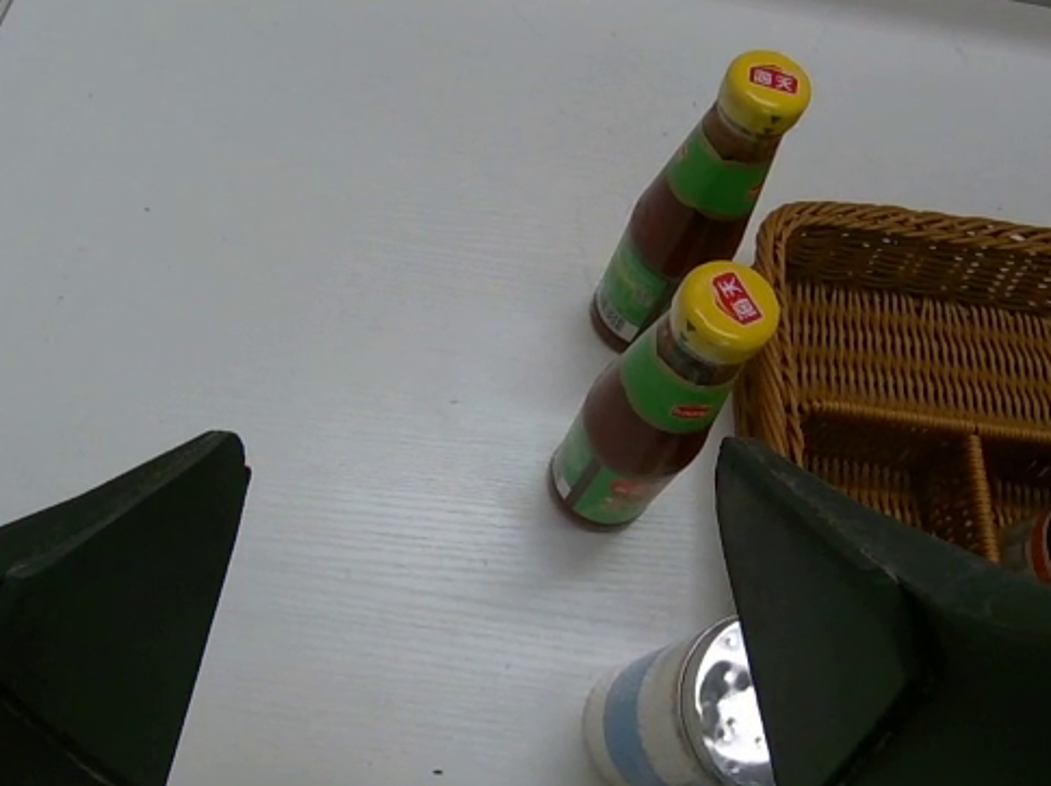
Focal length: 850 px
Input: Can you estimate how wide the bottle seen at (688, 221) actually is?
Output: Around 0.046 m across.
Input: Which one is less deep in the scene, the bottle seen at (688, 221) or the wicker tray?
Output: The bottle, by the look of it.
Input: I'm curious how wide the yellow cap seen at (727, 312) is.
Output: Close to 0.032 m.
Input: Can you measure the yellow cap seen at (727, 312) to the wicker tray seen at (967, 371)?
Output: They're about 0.297 m apart.
